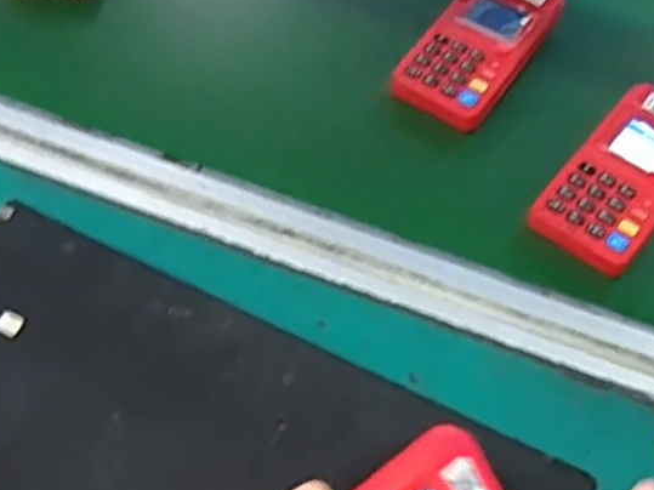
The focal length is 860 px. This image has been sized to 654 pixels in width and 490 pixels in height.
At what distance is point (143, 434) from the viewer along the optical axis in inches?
16.45

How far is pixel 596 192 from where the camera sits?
49.0cm

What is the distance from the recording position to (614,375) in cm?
44.6

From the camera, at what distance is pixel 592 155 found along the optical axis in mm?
502

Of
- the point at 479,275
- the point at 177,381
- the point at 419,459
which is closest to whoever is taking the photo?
the point at 419,459

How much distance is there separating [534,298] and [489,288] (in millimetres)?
25

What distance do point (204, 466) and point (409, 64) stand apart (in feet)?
0.914

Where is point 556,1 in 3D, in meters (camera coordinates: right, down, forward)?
(0.148, -0.156, 0.562)

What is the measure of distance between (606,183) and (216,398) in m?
0.252

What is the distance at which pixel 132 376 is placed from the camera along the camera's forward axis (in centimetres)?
43.2

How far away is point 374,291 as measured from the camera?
469 mm

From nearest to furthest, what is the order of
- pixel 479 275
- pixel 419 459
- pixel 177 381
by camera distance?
pixel 419 459 < pixel 177 381 < pixel 479 275

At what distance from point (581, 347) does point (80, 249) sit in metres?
0.276

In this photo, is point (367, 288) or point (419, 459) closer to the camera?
point (419, 459)

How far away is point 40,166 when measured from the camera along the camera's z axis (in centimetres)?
52.2

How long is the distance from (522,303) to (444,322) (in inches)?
1.73

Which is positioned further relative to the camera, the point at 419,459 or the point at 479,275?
the point at 479,275

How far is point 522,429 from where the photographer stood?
0.438 m

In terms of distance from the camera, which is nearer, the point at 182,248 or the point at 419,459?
the point at 419,459

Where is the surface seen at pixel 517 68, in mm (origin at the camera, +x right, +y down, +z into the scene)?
(120, -111, 546)

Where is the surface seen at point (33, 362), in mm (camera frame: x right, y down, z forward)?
(-152, 61, 439)

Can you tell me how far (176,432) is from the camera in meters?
0.417

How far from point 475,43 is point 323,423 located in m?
0.270
